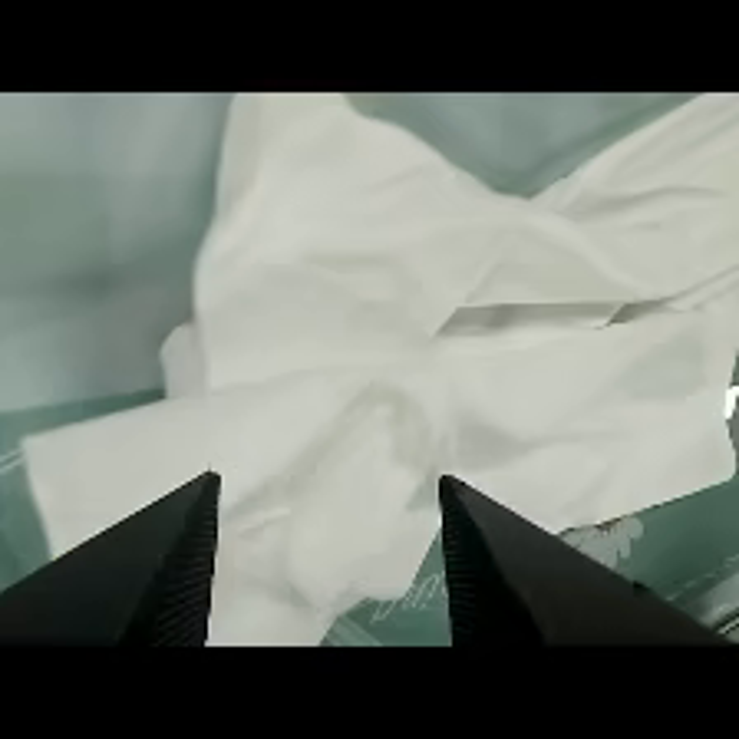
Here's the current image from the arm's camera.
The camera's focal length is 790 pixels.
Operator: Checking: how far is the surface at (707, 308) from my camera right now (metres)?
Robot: Approx. 0.537 m
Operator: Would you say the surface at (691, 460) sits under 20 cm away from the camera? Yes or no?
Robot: No
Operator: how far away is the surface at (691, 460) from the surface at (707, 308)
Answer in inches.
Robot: Approx. 4.3 in
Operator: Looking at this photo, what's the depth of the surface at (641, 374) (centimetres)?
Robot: Approx. 50.4 cm
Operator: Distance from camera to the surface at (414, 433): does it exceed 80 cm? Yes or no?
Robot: No
